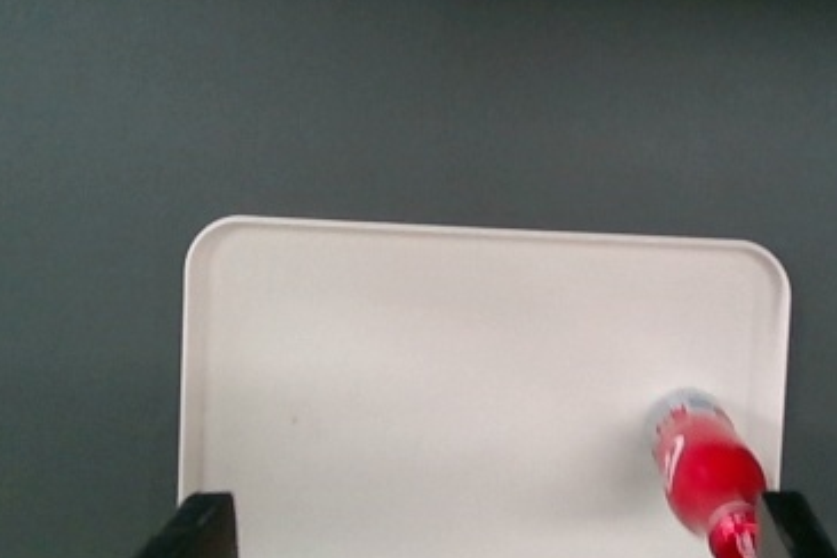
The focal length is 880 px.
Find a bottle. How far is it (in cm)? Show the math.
Pixel: (710, 479)
Edges: (678, 516), (755, 459)
Size in the image = sqrt((755 - 678)**2 + (516 - 459)**2) = 96 px
Real size ~ 4.7 cm
Distance from the camera = focal length * real size / size in the image = 880 * 4.7 / 96 = 43.1 cm
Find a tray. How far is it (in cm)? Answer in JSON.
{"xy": [444, 410], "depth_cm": 54.6}
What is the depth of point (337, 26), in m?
0.540
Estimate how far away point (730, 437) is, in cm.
45.9
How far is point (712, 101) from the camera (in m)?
0.543
